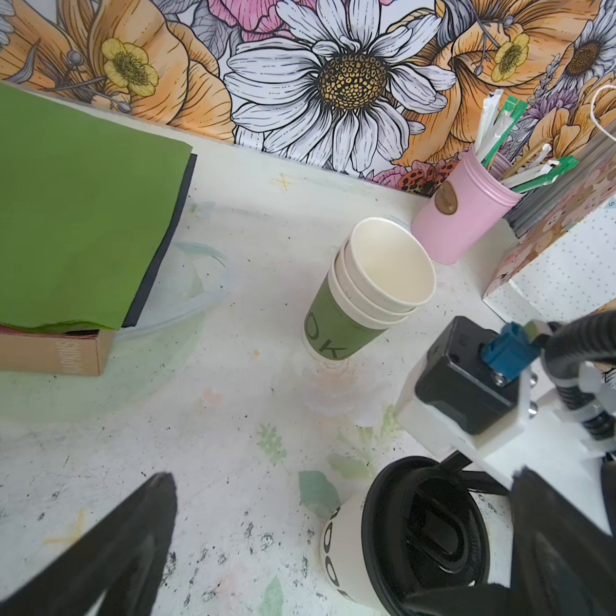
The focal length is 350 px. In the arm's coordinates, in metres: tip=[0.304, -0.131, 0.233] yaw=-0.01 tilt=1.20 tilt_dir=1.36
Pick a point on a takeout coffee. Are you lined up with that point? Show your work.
Takeout coffee: at (398, 527)
Where the gripper would land if lowered straight down: (203, 563)
Error right in the image ≈ 0.087 m
Error up in the image ≈ 0.010 m
Image right, in the arm's axes = (cos(yaw), sin(yaw)) = (cos(-0.01), sin(-0.01)) = (1.000, -0.010)
Image up, in the arm's axes = (-sin(yaw), cos(yaw)) = (0.010, 1.000)
Move = error right × image right + error up × image up = 0.087 × (1.000, -0.010) + 0.010 × (0.010, 1.000) = (0.087, 0.009) m
Target = tip + move = (0.304, -0.131) + (0.087, 0.009) = (0.391, -0.122) m
Length of the move = √(0.087² + 0.009²) = 0.087 m
Lined up (within 0.02 m)? 0.087 ≥ 0.02, so no
